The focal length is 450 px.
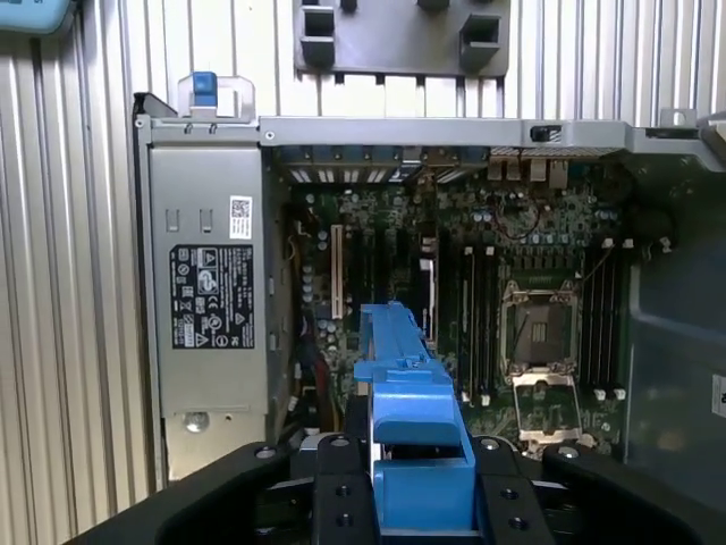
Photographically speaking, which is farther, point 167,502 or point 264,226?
point 264,226

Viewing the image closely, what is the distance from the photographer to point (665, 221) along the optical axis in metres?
0.39

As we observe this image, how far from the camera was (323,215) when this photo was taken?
0.42 m

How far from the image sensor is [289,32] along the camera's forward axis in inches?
16.97

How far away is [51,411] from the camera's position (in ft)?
1.47

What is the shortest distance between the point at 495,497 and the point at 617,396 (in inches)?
16.31

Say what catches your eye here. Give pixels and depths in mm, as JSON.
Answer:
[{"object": "bracket", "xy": [411, 432], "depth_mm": 108}]

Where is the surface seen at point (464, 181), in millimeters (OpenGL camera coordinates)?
(97, 93, -426)

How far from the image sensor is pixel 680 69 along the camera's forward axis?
17.87 inches

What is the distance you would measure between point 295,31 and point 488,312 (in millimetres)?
325

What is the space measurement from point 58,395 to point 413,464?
47.4cm

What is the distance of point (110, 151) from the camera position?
17.00 inches

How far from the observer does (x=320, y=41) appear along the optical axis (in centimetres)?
38.9

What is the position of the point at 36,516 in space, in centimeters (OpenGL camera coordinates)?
(-33.4, -24.3, -45.6)

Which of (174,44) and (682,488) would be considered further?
(174,44)

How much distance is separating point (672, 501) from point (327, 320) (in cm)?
35.2

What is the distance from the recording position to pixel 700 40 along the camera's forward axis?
45.4cm

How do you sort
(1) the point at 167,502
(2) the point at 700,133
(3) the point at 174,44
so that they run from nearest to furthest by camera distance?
(1) the point at 167,502
(2) the point at 700,133
(3) the point at 174,44
